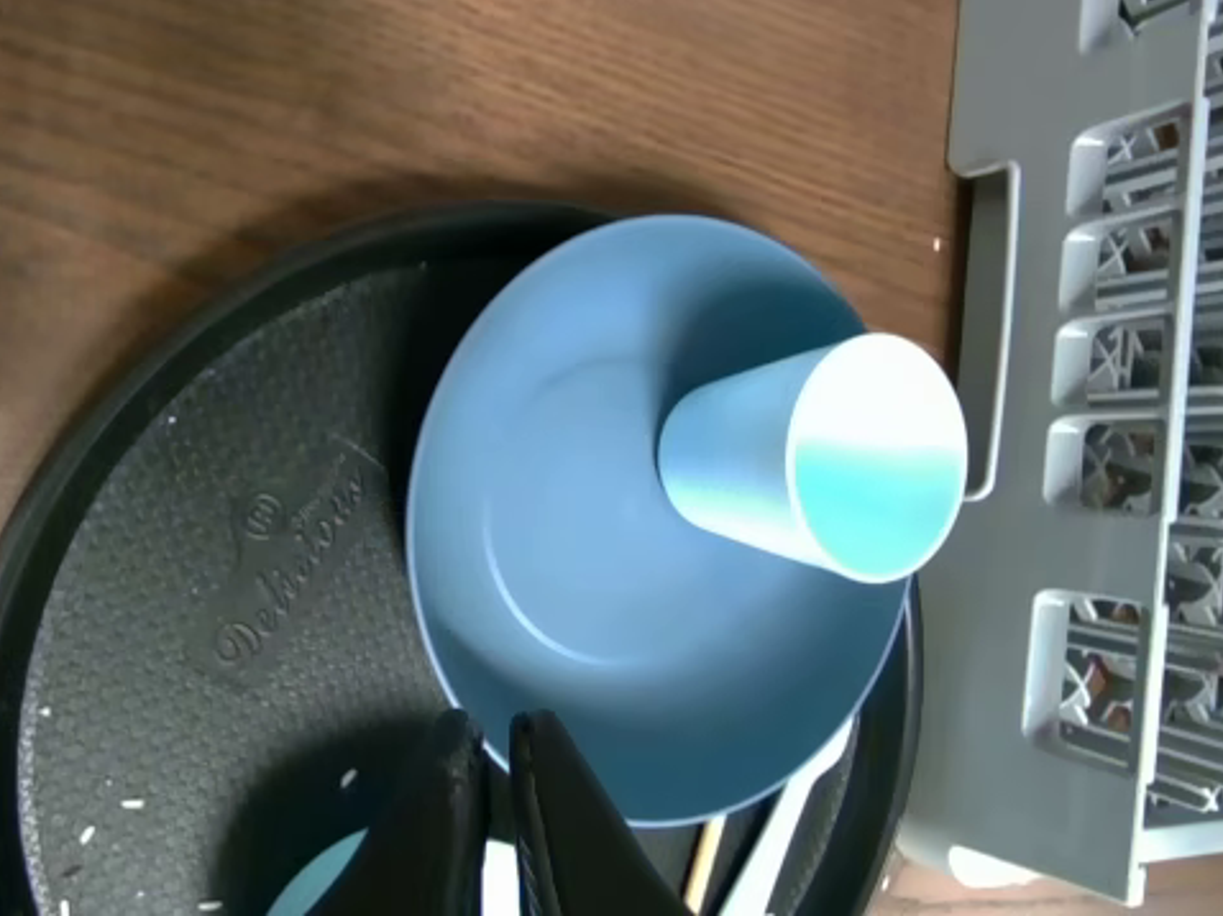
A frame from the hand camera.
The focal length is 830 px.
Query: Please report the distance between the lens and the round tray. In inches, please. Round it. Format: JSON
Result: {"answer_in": 10}
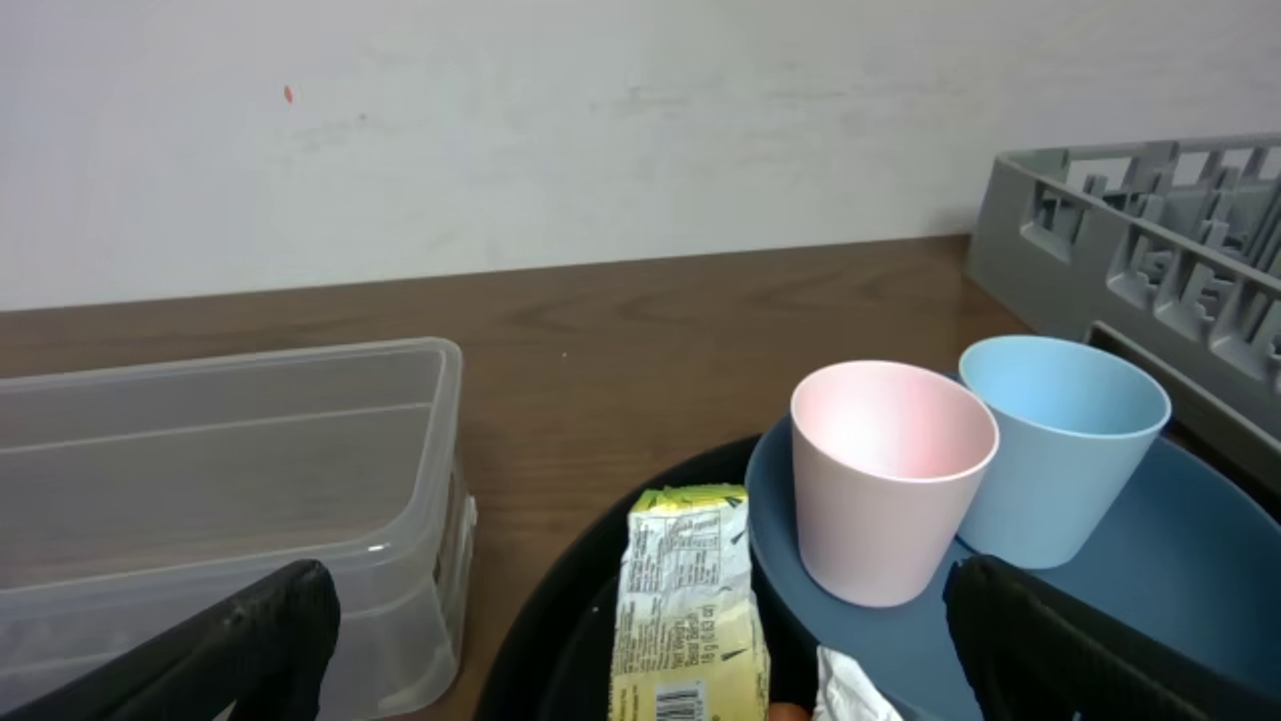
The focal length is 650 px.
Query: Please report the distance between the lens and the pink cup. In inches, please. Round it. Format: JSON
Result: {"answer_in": 11}
